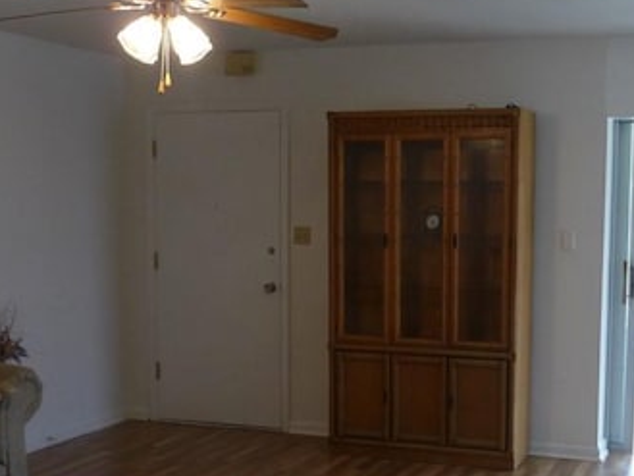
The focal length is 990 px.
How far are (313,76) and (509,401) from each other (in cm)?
222

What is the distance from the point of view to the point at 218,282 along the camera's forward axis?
6188mm

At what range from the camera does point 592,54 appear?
17.2 feet

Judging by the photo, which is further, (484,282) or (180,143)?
(180,143)

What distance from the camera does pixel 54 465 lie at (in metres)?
5.33

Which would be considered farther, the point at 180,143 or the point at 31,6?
the point at 180,143

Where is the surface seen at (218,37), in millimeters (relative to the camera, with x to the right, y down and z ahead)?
(-525, -1084, 5576)

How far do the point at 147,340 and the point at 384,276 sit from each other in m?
1.79

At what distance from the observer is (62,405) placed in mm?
5906

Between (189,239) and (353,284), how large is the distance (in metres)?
1.25

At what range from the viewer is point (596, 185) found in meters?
5.27

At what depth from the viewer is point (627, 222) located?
5.39 metres

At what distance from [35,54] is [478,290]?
2751 mm

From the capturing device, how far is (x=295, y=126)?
235 inches

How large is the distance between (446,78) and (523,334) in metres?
1.49

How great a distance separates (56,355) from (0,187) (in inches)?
40.6

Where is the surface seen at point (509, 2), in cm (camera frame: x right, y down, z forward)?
(85, -103, 437)

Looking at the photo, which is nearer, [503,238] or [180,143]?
[503,238]

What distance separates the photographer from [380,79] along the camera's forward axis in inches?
226

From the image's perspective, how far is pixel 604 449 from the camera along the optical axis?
17.7 ft

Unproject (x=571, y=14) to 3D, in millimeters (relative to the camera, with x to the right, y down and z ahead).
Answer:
(1182, -1037, 4601)
